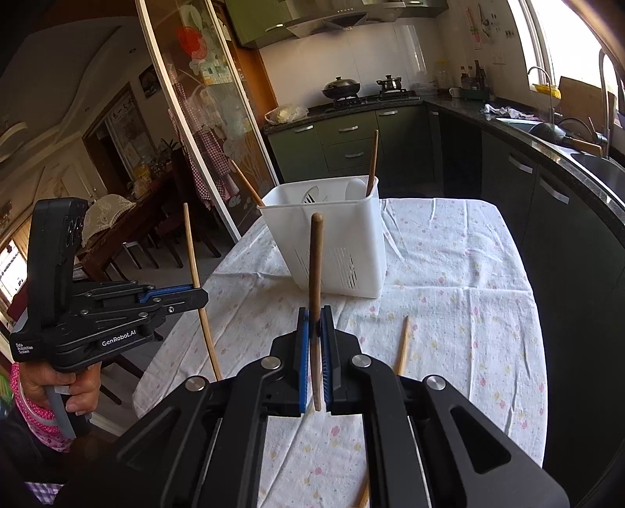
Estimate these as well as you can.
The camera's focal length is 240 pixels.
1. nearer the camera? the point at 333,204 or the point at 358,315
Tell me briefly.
Going with the point at 333,204.
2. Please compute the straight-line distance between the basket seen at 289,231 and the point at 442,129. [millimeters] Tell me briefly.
It's about 1454 millimeters.
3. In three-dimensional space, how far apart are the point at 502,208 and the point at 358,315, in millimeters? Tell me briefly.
Somewhere around 833 millimeters.
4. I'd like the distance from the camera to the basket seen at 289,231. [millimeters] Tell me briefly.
Depth: 295 millimeters.
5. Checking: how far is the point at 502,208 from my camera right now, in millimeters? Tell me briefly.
Roughly 704 millimeters.
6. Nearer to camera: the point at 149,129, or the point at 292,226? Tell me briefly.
The point at 292,226, by the look of it.
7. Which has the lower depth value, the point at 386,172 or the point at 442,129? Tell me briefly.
The point at 442,129 is the nearer one.
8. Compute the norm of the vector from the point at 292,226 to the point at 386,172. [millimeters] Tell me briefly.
Roughly 1775 millimeters.
